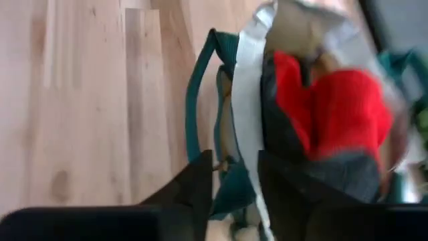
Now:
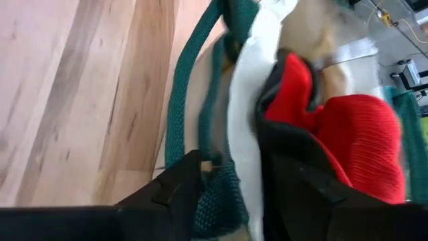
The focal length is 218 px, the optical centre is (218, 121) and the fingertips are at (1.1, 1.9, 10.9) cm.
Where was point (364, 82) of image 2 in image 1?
[357, 57]
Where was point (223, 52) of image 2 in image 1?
[224, 79]
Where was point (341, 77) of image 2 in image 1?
[333, 58]
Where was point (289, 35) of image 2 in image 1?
[282, 38]
